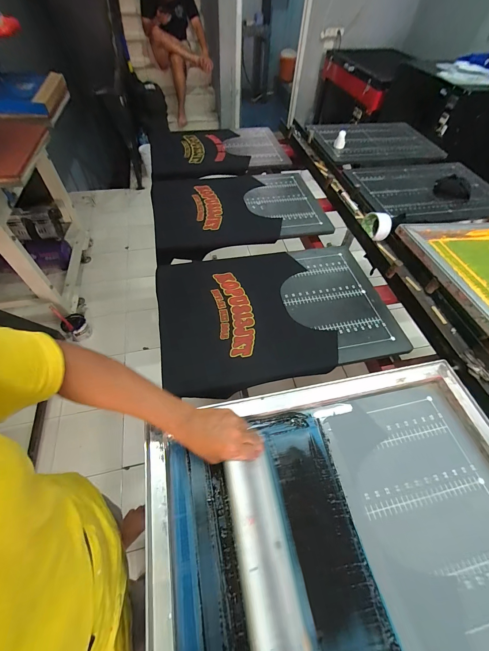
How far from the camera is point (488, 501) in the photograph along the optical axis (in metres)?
0.476

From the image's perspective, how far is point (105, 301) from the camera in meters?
1.598

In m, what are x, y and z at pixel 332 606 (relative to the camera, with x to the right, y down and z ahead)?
(0.128, 0.410, 0.394)

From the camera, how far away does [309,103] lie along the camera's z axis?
2.269 meters

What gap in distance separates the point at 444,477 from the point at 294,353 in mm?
359

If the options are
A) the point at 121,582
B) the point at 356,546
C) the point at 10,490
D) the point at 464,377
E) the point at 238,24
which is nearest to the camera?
the point at 10,490

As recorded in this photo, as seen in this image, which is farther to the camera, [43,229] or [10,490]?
[43,229]

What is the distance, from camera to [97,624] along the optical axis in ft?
0.997

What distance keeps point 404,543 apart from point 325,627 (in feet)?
0.569

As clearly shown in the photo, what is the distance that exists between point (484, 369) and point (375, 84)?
2.094 meters

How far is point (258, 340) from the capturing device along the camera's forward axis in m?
0.656

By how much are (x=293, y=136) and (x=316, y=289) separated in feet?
2.878

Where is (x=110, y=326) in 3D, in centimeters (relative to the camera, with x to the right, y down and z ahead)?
(-77.2, 0.5, 155.5)

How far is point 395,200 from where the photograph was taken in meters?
0.986

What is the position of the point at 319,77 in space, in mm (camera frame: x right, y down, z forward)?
(578, -1918, 2092)

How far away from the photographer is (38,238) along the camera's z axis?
164.5cm

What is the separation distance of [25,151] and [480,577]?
1.738 meters

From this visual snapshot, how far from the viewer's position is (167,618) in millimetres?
365

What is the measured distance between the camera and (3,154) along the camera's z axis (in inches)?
40.65

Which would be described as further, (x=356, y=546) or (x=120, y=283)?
(x=120, y=283)

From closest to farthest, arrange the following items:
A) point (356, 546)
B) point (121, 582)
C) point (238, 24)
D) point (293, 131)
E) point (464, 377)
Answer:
1. point (121, 582)
2. point (356, 546)
3. point (464, 377)
4. point (293, 131)
5. point (238, 24)

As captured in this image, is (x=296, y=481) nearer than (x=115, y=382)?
No

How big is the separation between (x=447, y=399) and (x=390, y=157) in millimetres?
1084
